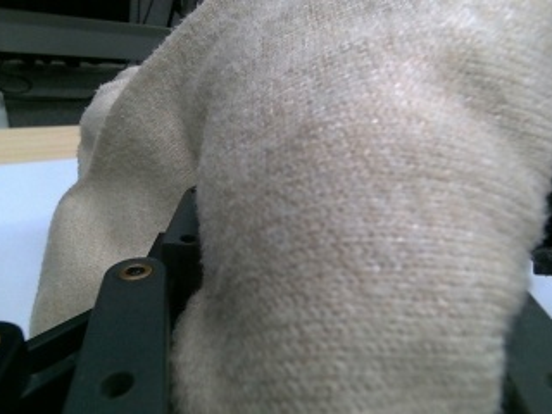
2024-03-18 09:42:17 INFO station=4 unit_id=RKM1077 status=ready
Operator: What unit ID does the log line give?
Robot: The unit ID is RKM1077.
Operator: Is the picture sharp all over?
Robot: No, the picture is somewhat soft and grainy, and the background is blurry.
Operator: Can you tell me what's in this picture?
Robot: A piece of beige knitted cloth fills most of the view, with black gripper parts at the lower left and right edges and a white surface, a strip of light wood and some dark, blurry things behind it.
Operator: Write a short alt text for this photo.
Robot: A close-up of beige knitted fabric bunched between the black jaws of a gripper.
Operator: I'm checking: point [14, 62] further than 3.3m from the camera?
Robot: Nope
Operator: At what distance from the camera does point [525, 150] appear? Tell me briefly.
Robot: Measured from the camera, point [525, 150] is 0.062m away.
